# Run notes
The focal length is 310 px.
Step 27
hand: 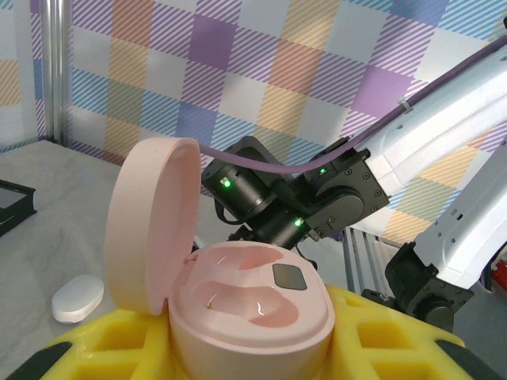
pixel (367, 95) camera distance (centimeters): 61
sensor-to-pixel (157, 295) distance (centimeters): 6
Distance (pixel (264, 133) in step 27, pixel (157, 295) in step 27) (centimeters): 64
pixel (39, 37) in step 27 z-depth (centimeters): 65
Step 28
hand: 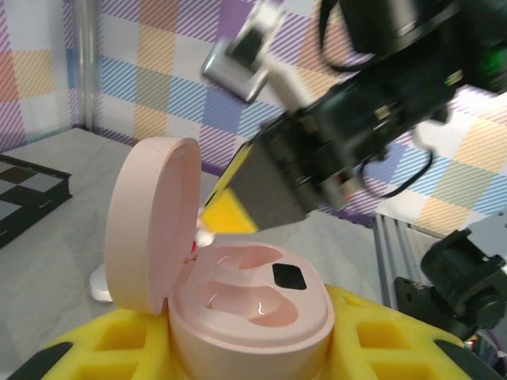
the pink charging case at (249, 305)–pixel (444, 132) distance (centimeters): 66
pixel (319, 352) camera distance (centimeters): 6
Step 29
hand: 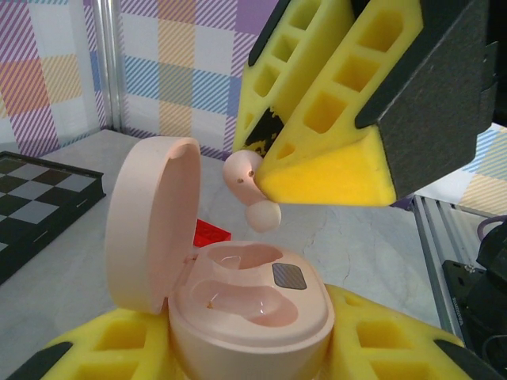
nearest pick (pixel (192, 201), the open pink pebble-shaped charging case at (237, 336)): open pink pebble-shaped charging case at (237, 336)
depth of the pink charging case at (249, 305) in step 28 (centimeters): 7
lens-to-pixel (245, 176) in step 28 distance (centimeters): 19
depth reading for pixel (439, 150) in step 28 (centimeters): 61
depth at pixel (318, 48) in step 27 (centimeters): 60
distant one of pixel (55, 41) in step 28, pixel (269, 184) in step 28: pixel (55, 41) in step 28
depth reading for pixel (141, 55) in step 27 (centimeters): 67
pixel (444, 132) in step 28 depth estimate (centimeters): 60
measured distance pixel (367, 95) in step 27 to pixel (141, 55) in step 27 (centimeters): 48
